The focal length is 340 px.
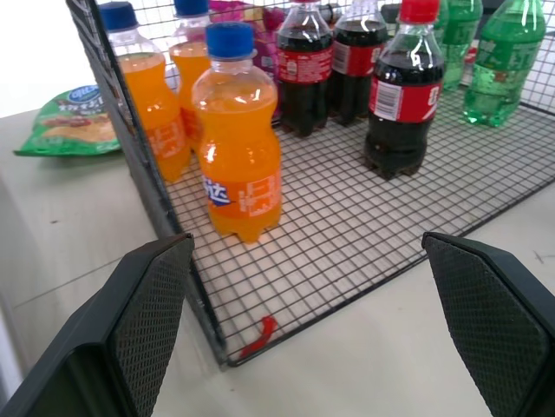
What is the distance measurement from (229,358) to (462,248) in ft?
0.54

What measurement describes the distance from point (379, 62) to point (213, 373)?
27.0 cm

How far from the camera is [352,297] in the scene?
234 mm

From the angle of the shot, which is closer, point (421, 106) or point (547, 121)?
point (421, 106)

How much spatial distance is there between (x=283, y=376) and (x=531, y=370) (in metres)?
0.16

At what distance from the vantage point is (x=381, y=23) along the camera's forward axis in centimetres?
35.5

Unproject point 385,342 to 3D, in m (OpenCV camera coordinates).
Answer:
(0.067, 0.081, 0.208)

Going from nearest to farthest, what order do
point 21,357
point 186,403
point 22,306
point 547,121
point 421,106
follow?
point 21,357
point 186,403
point 22,306
point 421,106
point 547,121

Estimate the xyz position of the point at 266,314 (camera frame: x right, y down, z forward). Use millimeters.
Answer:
(-6, 70, 228)

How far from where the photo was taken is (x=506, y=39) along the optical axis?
350mm

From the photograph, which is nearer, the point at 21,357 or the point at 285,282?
the point at 21,357

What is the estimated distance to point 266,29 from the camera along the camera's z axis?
47.1 centimetres

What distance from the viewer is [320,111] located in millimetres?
384

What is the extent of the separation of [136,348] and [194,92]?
7.29 inches

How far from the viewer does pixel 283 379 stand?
19.4 centimetres

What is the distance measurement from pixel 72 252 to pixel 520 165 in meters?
0.44

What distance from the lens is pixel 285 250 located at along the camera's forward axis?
27.3cm

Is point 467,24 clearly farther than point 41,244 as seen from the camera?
Yes

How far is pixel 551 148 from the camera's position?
1.222 feet

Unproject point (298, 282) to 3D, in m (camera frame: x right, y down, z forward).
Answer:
(0.016, 0.052, 0.248)

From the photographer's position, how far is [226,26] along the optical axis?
7.66 inches

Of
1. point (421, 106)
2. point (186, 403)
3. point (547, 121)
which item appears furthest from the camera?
point (547, 121)

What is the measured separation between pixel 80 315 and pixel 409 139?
30.0 cm
